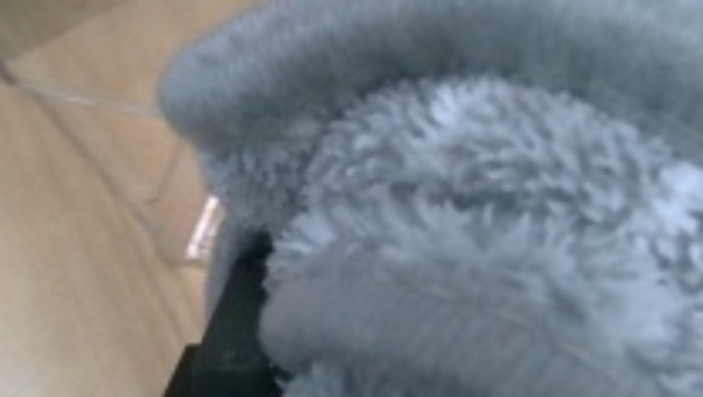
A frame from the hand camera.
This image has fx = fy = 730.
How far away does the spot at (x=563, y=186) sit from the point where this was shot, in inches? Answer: approximately 3 inches
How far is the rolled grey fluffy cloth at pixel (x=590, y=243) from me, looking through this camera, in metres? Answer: approximately 0.07 metres
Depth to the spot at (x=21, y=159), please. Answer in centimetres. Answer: approximately 22 centimetres
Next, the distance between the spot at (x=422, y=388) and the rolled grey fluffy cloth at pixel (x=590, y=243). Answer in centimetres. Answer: approximately 2 centimetres
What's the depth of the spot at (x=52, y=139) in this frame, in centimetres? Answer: approximately 22 centimetres
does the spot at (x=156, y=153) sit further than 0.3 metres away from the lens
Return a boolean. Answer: false
